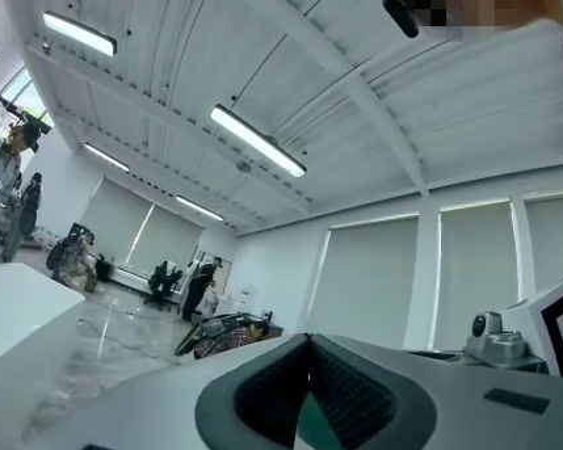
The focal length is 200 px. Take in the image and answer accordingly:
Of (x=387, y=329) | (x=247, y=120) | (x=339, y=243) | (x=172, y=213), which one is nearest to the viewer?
(x=387, y=329)

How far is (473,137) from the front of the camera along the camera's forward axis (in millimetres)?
1287

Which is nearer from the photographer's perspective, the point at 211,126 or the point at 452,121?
the point at 452,121

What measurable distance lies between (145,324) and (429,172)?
472.8 cm

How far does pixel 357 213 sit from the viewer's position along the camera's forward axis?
114.58 inches

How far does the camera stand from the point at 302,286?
10.133 ft

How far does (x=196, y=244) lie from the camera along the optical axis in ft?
16.522

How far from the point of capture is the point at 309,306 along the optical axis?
2.927m

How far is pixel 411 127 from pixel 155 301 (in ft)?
19.675

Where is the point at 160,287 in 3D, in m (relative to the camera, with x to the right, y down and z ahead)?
(-2.923, 1.458, 4.326)

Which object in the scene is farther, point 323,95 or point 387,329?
point 387,329

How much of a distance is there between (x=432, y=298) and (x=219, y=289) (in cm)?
488.9

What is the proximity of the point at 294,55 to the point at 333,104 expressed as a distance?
0.564 meters

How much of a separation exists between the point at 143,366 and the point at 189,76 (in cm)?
310.5

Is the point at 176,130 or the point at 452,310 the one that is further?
the point at 176,130

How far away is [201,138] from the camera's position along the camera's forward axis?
2.570 metres

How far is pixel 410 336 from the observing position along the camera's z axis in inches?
60.50

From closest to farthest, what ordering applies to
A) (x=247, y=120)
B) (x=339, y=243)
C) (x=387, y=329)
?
1. (x=387, y=329)
2. (x=247, y=120)
3. (x=339, y=243)

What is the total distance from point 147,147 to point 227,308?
3745 millimetres

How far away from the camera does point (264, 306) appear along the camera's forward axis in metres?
3.619

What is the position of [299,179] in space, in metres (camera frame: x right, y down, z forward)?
(0.273, -0.708, 3.000)

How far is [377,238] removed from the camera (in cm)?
251.2

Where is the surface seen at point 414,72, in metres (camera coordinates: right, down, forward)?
(0.971, -1.203, 1.124)
